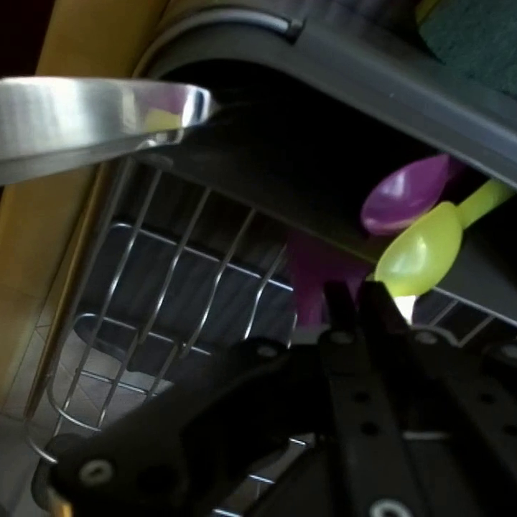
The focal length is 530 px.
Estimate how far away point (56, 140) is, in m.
0.15
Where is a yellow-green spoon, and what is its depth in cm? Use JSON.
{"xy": [418, 257], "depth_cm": 18.2}
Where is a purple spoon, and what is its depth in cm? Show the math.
Location: (406, 192)
Opposite edges: (365, 226), (452, 158)
Apparent span = √((452 − 365)² + (226 − 158)²) = 110 px
Real span ≈ 3.8 cm
Distance = focal length × real span / apparent span = 530 × 3.8 / 110 = 18.3 cm
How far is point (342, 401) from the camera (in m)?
0.10
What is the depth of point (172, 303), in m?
0.38
